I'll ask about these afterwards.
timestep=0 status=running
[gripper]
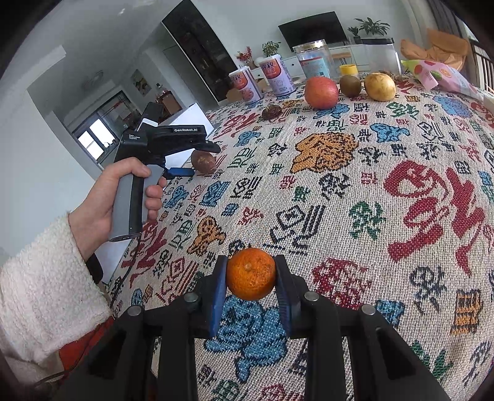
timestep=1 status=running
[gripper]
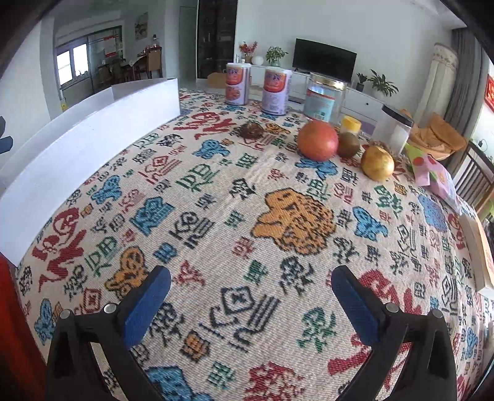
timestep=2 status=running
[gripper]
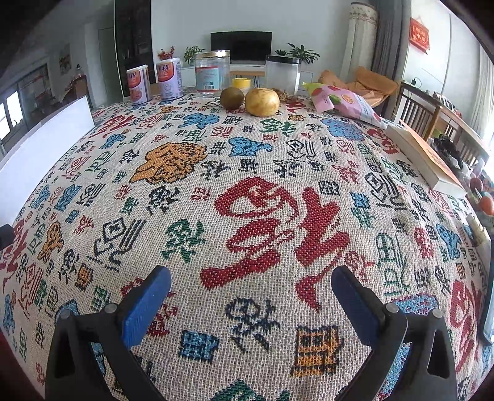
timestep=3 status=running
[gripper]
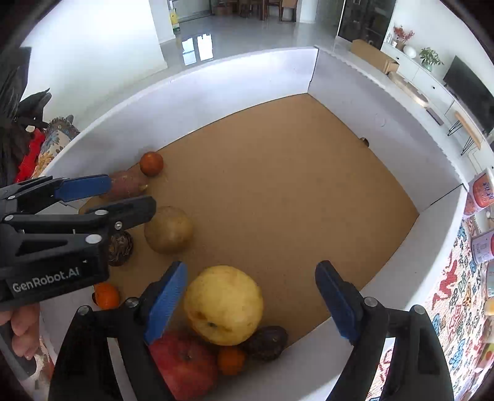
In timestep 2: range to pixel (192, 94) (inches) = 17.5
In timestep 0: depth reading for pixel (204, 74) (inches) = 110.9
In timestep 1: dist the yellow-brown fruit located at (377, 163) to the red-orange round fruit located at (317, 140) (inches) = 4.5
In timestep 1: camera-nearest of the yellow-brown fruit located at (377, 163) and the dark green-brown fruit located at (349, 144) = yellow-brown fruit
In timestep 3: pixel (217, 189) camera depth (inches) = 8.1
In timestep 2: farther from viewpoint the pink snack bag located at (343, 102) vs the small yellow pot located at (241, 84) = small yellow pot
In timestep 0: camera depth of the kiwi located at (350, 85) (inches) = 10.9
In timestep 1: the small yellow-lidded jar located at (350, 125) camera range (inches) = 14.0
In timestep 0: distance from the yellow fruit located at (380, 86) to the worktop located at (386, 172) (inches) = 8.0
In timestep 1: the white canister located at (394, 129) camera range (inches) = 11.9
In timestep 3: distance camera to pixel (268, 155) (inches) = 8.7
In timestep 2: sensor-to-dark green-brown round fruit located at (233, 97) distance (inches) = 12.9
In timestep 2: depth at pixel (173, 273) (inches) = 5.0
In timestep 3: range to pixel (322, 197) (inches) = 7.9
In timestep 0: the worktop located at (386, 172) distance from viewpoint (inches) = 6.4
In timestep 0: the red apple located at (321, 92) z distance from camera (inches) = 10.5
